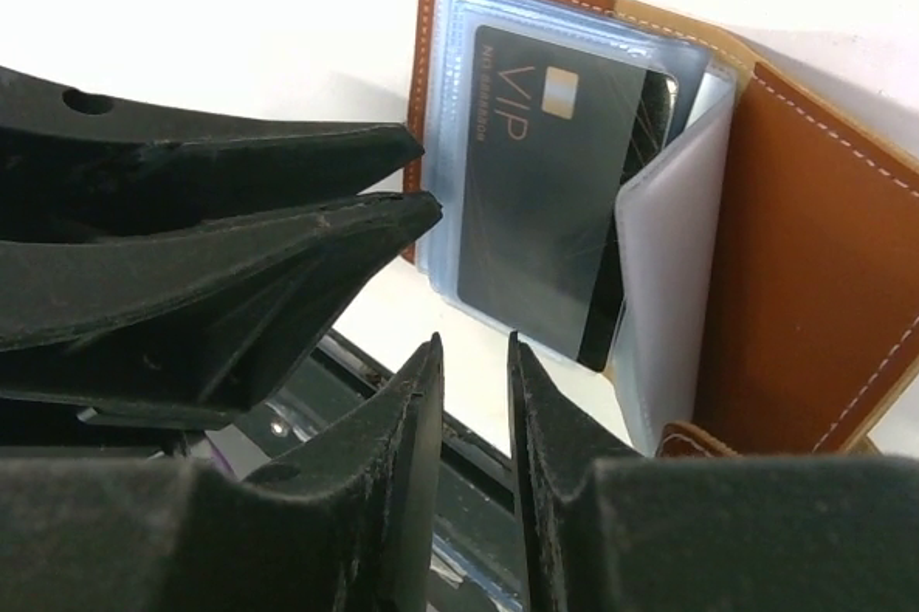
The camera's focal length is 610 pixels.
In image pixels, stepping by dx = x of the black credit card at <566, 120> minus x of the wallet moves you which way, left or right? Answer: left
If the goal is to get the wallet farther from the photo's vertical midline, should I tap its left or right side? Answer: left
